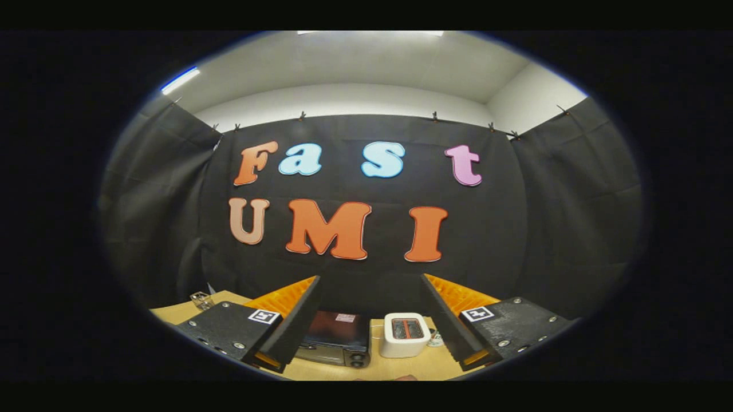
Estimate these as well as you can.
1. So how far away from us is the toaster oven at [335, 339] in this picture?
It's roughly 445 mm from the lens.
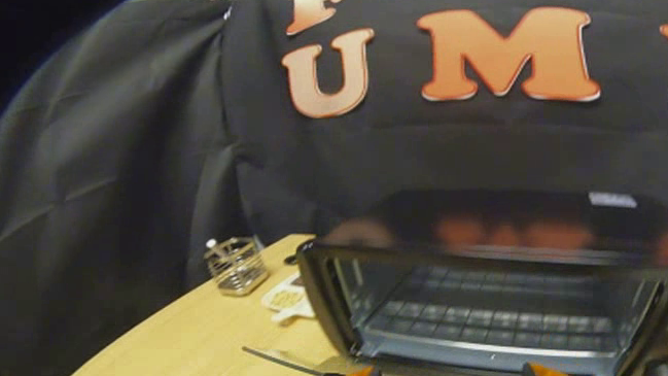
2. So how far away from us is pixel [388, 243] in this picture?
It's roughly 261 mm from the lens.
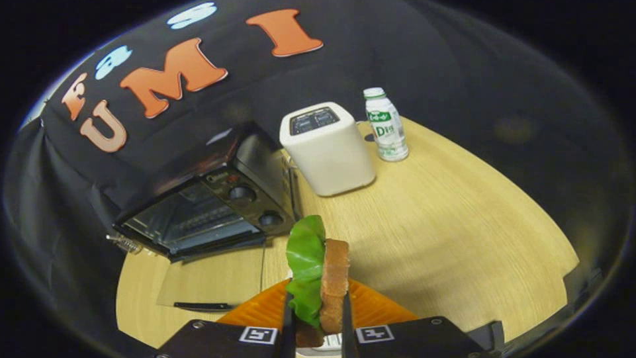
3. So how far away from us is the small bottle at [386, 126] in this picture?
It's roughly 385 mm from the lens.
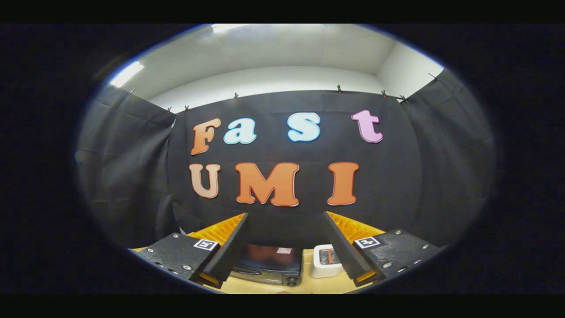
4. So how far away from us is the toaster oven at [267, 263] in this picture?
It's roughly 472 mm from the lens.
